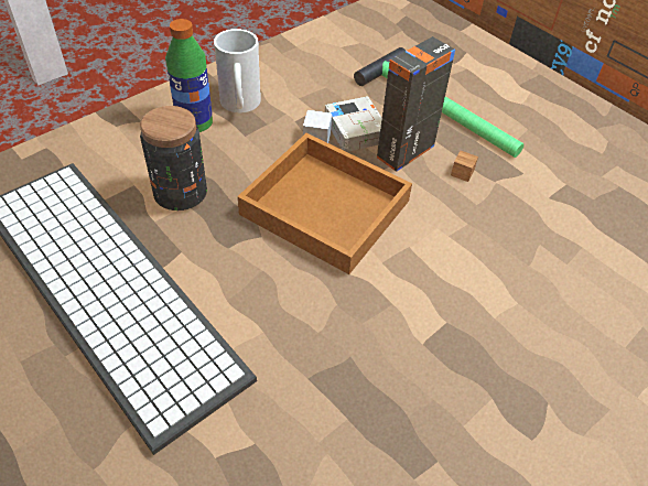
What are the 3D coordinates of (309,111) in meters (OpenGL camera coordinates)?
(-0.023, 0.200, -0.980)

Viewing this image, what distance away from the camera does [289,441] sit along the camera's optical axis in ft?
2.26

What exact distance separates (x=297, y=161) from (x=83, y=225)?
30.6 cm

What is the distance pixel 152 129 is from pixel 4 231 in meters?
0.23

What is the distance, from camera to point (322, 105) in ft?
3.45

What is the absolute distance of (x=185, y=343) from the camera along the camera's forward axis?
0.74 meters

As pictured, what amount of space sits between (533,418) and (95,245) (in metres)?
0.57

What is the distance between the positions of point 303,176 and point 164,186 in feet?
0.66

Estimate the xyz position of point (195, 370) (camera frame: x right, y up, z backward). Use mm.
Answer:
(-141, -140, -721)

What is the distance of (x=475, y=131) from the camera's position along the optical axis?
1008mm

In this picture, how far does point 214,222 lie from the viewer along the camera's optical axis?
880 mm

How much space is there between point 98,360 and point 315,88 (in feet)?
1.89

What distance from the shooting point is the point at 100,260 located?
81.0 cm

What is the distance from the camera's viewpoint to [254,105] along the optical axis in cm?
103.1

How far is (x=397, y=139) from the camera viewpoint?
0.91 metres

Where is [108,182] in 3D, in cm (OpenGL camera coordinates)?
(-30.3, 8.6, -92.0)

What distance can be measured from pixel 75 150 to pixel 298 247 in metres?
0.37

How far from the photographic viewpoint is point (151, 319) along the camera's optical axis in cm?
75.8
